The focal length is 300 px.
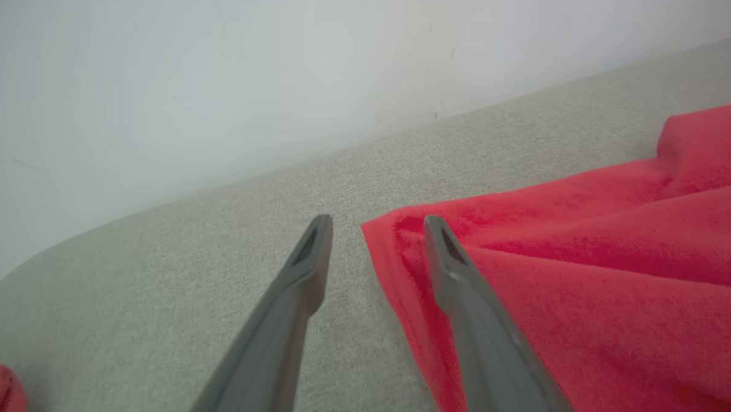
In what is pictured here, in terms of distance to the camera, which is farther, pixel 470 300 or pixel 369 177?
pixel 369 177

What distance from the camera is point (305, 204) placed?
0.736 ft

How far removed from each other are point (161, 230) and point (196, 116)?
217 millimetres

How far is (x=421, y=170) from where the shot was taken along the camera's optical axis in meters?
0.232

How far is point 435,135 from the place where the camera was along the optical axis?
271 millimetres

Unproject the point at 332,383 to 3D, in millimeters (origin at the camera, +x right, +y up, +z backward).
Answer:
(-15, -83, -133)

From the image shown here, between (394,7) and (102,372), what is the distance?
44.4 cm

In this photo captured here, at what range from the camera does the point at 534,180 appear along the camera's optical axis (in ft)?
0.669

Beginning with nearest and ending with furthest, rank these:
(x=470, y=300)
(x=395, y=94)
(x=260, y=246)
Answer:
(x=470, y=300) < (x=260, y=246) < (x=395, y=94)

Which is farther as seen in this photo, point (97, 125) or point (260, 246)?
point (97, 125)

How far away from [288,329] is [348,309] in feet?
0.310

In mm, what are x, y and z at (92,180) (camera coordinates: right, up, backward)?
(-387, 37, -410)

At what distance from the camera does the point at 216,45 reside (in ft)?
1.154

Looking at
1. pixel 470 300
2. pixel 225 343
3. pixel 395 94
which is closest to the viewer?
pixel 470 300

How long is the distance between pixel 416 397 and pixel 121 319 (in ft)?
0.611

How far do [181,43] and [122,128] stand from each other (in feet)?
0.464

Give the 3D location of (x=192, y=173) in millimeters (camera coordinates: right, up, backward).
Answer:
(-258, 49, -442)

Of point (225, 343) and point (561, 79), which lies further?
point (561, 79)

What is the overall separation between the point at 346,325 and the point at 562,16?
0.527 metres

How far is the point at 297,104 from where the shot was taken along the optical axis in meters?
0.417

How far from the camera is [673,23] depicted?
18.41 inches

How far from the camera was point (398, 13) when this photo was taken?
376mm

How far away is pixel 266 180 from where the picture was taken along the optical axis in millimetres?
263
